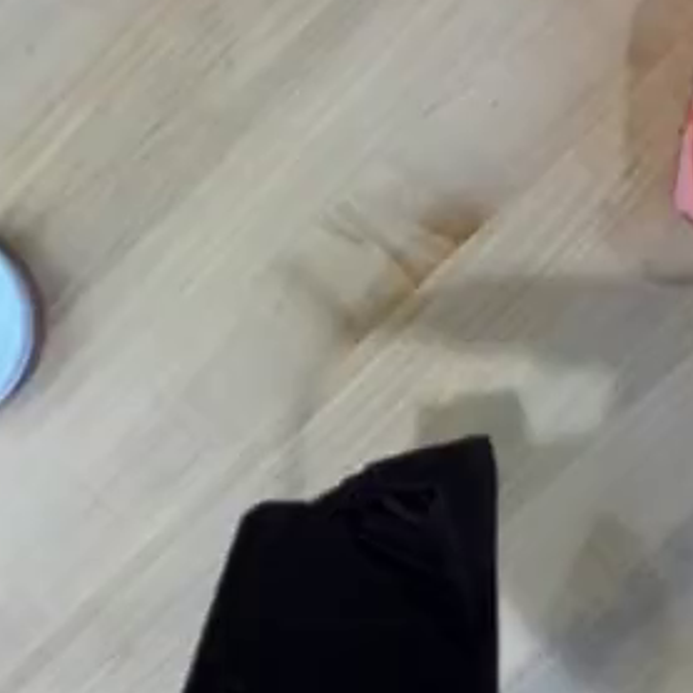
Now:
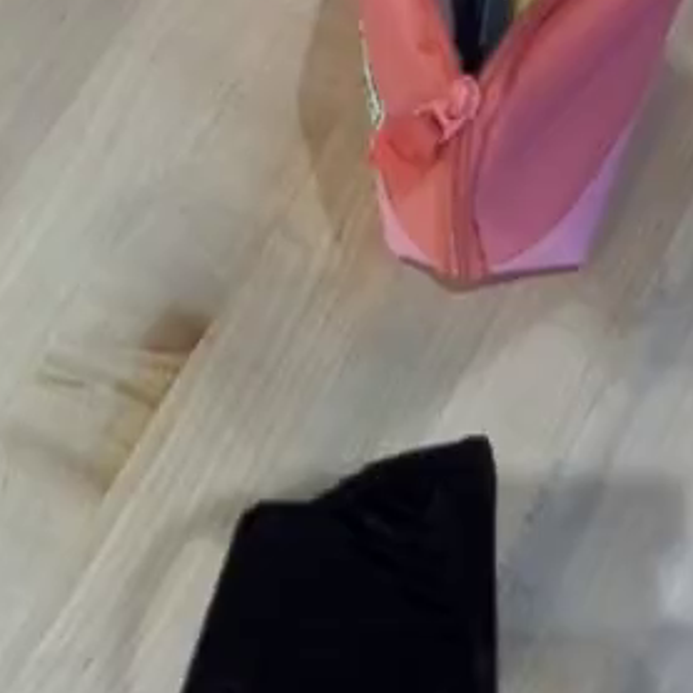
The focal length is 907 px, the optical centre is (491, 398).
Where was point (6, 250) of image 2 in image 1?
[329, 95]
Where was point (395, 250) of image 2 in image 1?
[680, 204]
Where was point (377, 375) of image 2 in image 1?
[624, 316]
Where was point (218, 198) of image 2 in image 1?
[530, 99]
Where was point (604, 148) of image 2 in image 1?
out of view
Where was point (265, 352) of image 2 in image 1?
[529, 262]
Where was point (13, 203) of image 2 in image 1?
[346, 51]
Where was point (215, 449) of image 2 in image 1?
[459, 337]
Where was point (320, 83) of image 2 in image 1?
[662, 7]
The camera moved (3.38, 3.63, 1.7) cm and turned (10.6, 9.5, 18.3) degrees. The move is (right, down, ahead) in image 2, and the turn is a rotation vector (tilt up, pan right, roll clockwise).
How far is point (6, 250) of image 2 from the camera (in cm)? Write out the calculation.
Match in image 1: (329, 95)
Lens distortion: small
With the camera's turn undone = (329, 95) rotated by (-10.6, -9.5, -18.3) degrees = (116, 350)
Parallax in x = 116 - 6 = 110 px
Pixels from centre = 116 - 491 = -375 px
Depth = (focal length · move right - pixels from centre · move ahead) / parallax = (907 · 3.38 - (-375) · 1.7) / 110 = (3065.66 - (-637.5)) / 110 = 3703.16 / 110 = 33.7 cm
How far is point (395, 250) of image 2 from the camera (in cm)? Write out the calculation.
Match in image 1: (680, 204)
Lens distortion: small
With the camera's turn undone = (680, 204) rotated by (-10.6, -9.5, -18.3) degrees = (485, 350)
Parallax in y = 350 - 250 = 100 px
Pixels from centre = 350 - 398 = -48 px
Depth = (focal length · move down - pixels from centre · move ahead) / parallax = (907 · 3.63 - (-48) · 1.7) / 100 = (3292.41 - (-81.6)) / 100 = 3374.01 / 100 = 33.7 cm
